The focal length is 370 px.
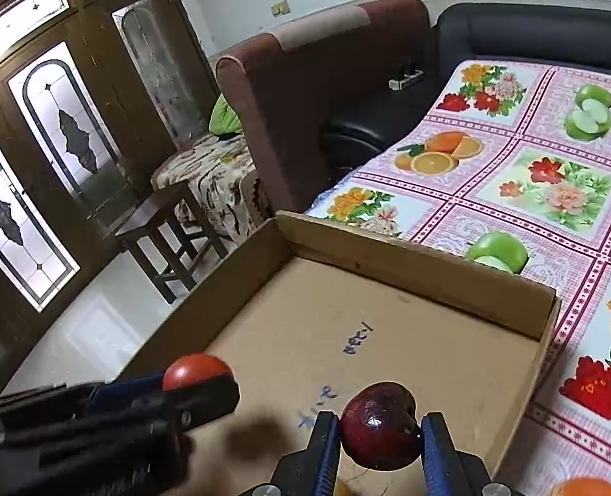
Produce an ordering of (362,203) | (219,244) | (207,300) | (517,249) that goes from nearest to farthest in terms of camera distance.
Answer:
(517,249) → (207,300) → (362,203) → (219,244)

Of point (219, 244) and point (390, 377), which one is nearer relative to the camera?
point (390, 377)

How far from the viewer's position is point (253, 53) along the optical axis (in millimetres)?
1074

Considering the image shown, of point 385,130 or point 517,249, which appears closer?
point 517,249

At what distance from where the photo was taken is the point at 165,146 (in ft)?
9.52

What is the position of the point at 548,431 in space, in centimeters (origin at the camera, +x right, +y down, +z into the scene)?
(10.9, 8.0, 12.8)

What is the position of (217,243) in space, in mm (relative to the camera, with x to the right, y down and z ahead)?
(-458, -34, 1907)

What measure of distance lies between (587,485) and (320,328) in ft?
0.56

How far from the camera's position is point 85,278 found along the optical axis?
8.645 feet

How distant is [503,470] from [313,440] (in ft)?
0.32

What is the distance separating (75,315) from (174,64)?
6.794 ft

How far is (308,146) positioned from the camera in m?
1.32

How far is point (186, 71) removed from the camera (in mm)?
2844

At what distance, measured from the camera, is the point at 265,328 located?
9.49 inches

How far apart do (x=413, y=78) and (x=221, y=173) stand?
961 mm

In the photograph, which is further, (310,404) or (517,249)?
(517,249)

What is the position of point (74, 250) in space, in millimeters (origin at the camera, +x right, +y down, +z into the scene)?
(-1827, -83, 2546)

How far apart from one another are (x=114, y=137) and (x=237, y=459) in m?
3.00

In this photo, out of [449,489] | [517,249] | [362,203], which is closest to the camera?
[449,489]

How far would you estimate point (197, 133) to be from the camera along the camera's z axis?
309.4 cm

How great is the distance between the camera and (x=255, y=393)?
204 millimetres

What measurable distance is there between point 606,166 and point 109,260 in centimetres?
313.4

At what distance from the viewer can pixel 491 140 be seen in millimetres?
324
